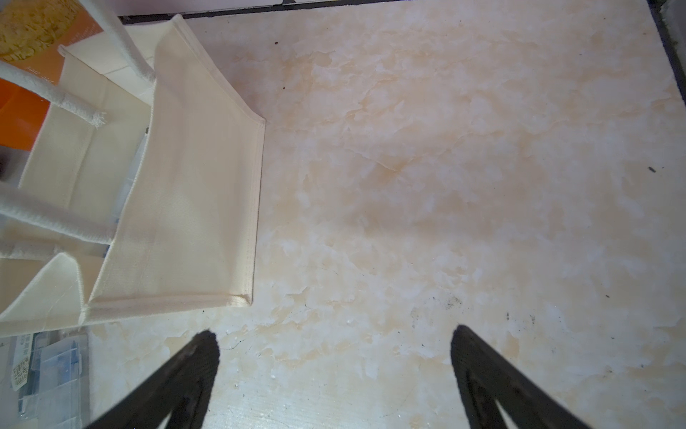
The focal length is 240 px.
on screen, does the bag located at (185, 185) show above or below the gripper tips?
above
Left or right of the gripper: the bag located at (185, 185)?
left
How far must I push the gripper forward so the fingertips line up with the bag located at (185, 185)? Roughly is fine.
13 centimeters
